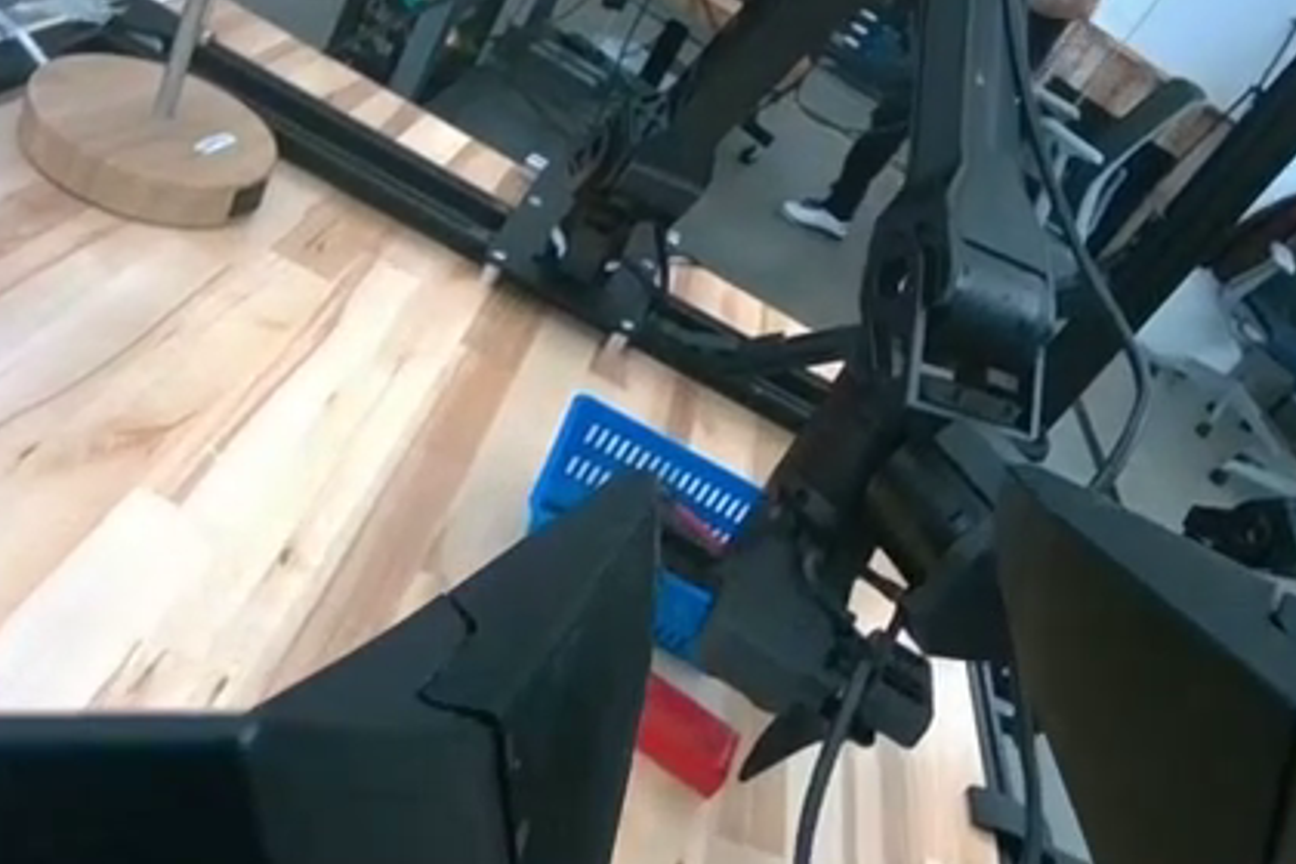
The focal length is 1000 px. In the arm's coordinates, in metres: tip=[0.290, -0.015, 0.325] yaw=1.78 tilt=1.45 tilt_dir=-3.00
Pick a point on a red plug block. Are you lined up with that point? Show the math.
Red plug block: pixel (686, 739)
Where the gripper would land, going straight down: below the image
Gap right in the image ≈ 0.138 m
Gap up in the image ≈ 0.258 m
Image right, in the arm's axes = (cos(yaw), sin(yaw)) = (cos(1.78), sin(1.78)) = (-0.208, 0.978)
Image up, in the arm's axes = (-sin(yaw), cos(yaw)) = (-0.978, -0.208)
Move = gap right × image right + gap up × image up = 0.138 × (-0.208, 0.978) + 0.258 × (-0.978, -0.208) = (-0.281, 0.081) m
New position = tip + move = (0.290, -0.015) + (-0.281, 0.081) = (0.009, 0.066) m
Distance to move = √((-0.281)² + 0.081²) = 0.292 m
Lined up (within 0.02 m)? 0.292 ≥ 0.02, so no
